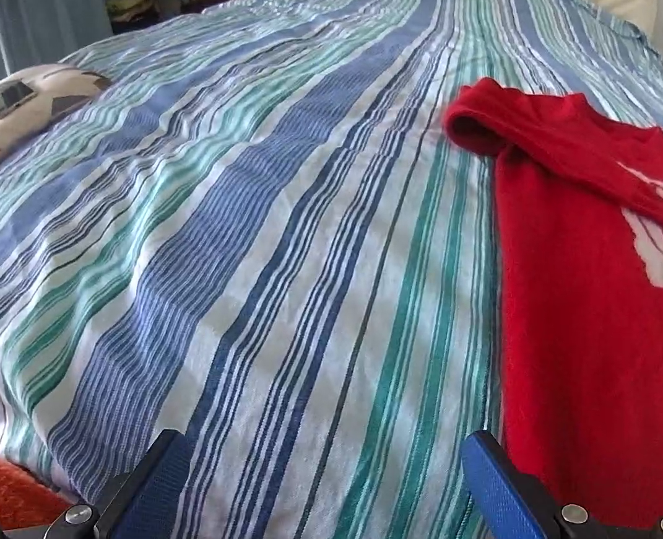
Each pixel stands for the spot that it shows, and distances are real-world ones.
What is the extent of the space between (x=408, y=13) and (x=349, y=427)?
106.4cm

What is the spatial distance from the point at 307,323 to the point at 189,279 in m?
0.071

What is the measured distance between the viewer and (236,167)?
0.872ft

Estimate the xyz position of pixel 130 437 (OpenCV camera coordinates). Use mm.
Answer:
(-87, 69, 137)

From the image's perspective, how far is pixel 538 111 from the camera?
0.357 m

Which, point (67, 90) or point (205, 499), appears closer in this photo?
point (205, 499)

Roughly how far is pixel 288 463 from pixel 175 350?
0.074 meters

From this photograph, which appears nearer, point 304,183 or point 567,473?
point 567,473

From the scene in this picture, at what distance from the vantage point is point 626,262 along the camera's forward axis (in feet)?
0.655

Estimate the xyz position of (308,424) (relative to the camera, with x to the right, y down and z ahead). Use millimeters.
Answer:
(-9, 61, 141)

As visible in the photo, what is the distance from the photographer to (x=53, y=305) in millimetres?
180

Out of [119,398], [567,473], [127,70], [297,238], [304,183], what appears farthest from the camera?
[127,70]

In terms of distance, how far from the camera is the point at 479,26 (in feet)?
2.739

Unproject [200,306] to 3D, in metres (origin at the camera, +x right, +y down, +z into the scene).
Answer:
(-0.065, 0.017, 0.181)

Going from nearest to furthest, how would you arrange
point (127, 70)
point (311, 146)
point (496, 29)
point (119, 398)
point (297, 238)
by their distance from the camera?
point (119, 398)
point (297, 238)
point (311, 146)
point (127, 70)
point (496, 29)

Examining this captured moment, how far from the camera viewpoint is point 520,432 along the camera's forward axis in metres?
0.133

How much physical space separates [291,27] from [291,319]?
0.712 metres

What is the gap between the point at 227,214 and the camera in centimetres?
23.1

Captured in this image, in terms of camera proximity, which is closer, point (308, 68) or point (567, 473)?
point (567, 473)

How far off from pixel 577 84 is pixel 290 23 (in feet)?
1.877

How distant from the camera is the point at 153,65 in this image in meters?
0.507

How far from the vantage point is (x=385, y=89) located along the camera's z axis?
1.244 feet

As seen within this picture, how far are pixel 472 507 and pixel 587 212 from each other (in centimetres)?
22.4
